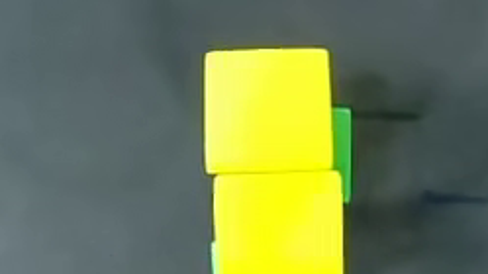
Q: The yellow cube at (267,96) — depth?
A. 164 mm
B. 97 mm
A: B
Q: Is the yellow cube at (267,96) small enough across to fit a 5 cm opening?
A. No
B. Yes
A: B
